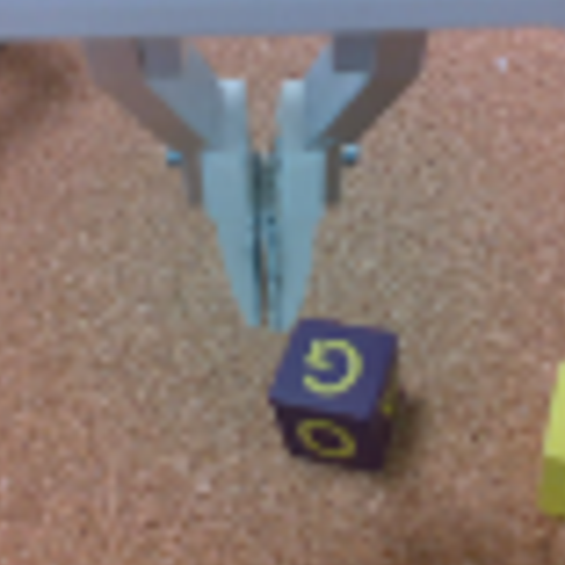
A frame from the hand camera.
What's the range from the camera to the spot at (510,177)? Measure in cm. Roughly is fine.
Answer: approximately 34 centimeters
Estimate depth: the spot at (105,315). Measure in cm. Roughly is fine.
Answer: approximately 33 centimeters
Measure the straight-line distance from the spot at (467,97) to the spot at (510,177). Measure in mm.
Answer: approximately 61 millimeters
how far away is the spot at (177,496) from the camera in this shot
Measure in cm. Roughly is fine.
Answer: approximately 27 centimeters
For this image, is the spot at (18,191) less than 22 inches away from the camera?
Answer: yes
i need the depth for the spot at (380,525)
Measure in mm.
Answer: approximately 249 millimeters
